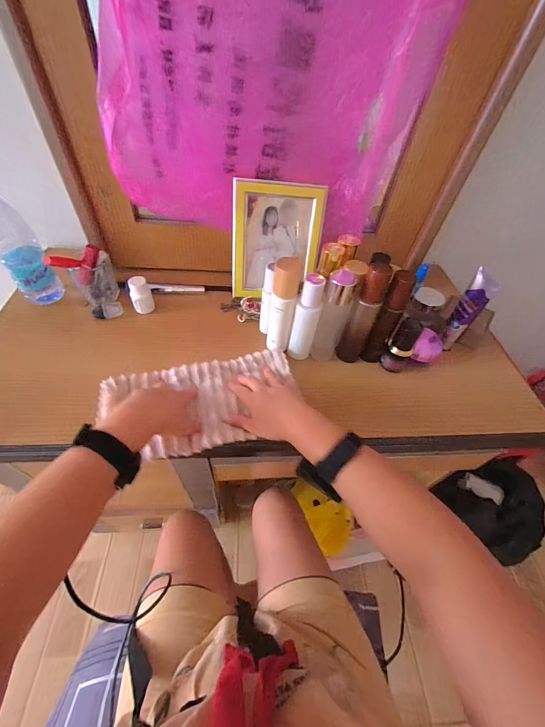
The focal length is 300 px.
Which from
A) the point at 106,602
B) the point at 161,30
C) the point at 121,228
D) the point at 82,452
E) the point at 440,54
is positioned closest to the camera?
the point at 82,452

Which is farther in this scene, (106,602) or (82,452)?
(106,602)

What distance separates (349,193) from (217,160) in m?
0.241

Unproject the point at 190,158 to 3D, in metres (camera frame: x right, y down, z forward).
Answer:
(-0.135, -0.335, 0.494)

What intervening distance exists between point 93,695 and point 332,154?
0.964 meters

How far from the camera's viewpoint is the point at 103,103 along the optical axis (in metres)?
0.383

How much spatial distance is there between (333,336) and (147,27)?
1.568ft

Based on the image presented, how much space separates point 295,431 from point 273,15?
53.9cm

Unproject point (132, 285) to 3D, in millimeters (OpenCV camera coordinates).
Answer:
(-257, -143, 555)

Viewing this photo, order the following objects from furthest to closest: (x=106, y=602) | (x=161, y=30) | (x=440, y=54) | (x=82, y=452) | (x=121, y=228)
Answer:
(x=106, y=602) > (x=121, y=228) > (x=440, y=54) > (x=161, y=30) > (x=82, y=452)

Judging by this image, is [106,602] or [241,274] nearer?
[241,274]

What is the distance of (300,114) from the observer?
0.476 m

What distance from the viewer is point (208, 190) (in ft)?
1.759

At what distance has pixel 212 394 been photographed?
473 mm

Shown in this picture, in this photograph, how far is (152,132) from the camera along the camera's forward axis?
446 millimetres

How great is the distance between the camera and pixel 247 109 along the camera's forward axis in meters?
0.467

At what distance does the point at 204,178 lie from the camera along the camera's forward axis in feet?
1.712

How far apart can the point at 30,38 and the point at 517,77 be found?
25.71 inches

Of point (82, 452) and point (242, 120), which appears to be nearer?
point (82, 452)

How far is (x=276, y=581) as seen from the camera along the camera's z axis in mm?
525

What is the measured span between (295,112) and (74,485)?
0.580 meters

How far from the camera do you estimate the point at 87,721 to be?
1.506 feet

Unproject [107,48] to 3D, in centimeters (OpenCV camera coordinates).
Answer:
(-19.6, -37.4, 35.8)
